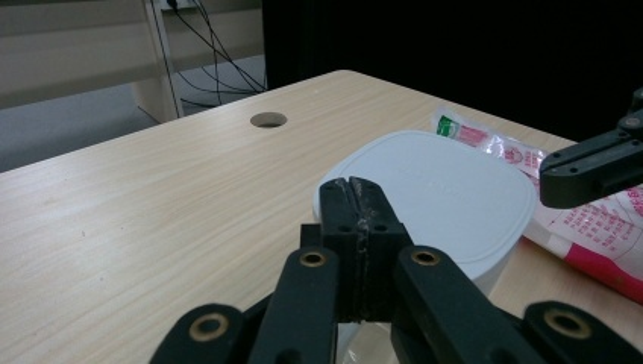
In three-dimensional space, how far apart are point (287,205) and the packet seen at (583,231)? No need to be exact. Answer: about 22 cm
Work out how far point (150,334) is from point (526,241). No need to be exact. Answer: about 29 cm
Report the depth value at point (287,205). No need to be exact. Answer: about 31 cm
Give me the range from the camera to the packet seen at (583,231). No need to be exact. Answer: about 22 cm
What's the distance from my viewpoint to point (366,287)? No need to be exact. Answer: about 8 cm
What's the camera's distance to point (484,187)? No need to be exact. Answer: about 13 cm
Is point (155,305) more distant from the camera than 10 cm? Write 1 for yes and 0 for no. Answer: 1
